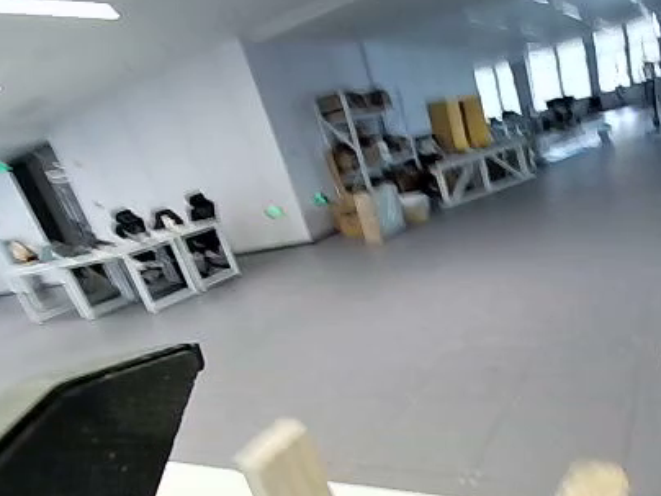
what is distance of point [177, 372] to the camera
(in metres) Its depth is about 0.097 m.
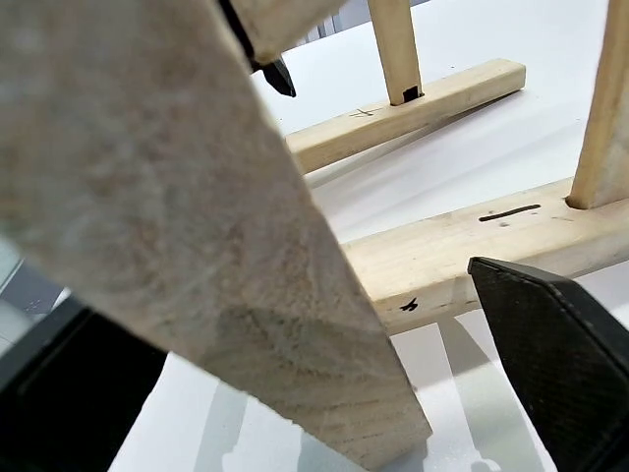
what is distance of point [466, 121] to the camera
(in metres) Its depth is about 0.246 m.
